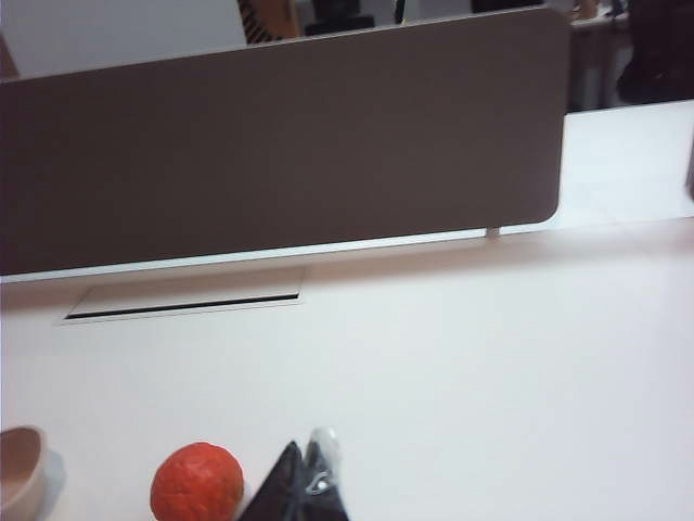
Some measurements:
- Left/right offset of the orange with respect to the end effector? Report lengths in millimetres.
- Left 119 mm
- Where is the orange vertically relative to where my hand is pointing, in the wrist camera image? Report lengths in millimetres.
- Down 280 mm
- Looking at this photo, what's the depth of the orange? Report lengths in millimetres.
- Roughly 399 mm
